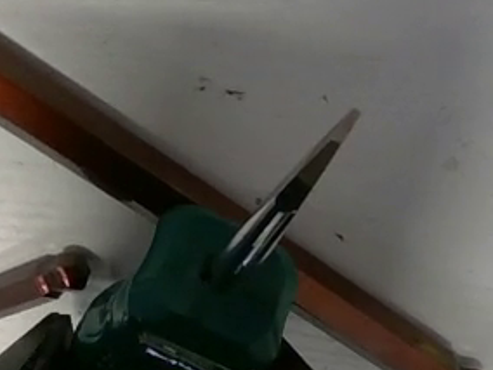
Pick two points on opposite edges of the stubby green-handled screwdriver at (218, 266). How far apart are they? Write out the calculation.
True size ~ 2.6 cm
Endpoints: (160, 220), (285, 320)
Apparent size = sqrt((285 - 160)**2 + (320 - 220)**2) = 160 px
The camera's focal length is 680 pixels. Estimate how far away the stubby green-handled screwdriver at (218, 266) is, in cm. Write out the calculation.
Distance from the camera = focal length * true size / apparent size = 680 * 2.6 / 160 = 11.1 cm
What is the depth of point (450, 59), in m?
0.097
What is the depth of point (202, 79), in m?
0.107
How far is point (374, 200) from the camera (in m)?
0.118
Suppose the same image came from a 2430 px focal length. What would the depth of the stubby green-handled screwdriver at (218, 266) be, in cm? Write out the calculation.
Distance from the camera = focal length * true size / apparent size = 2430 * 2.6 / 160 = 39.5 cm
